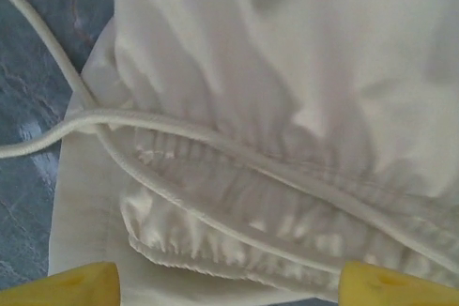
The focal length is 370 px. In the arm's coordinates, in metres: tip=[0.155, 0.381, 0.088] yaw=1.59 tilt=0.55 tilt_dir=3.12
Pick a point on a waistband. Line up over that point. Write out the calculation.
Waistband: pixel (300, 202)
Spot straight below the gripper: (227, 251)
Offset right in the picture: about 0.025 m
Offset up in the picture: about 0.018 m
Picture right, in the arm's axes = (cos(yaw), sin(yaw)) = (cos(1.59), sin(1.59)) = (-0.019, 1.000)
Picture up, in the arm's axes = (-sin(yaw), cos(yaw)) = (-1.000, -0.019)
Move = offset right * picture right + offset up * picture up = 0.025 * (-0.019, 1.000) + 0.018 * (-1.000, -0.019) = (-0.018, 0.025) m
Goal = tip + move = (0.155, 0.381) + (-0.018, 0.025) = (0.137, 0.406) m
Distance to move = sqrt((-0.018)^2 + 0.025^2) = 0.031 m
Already lined up (within 0.02 m)? 0.031 >= 0.02, so no
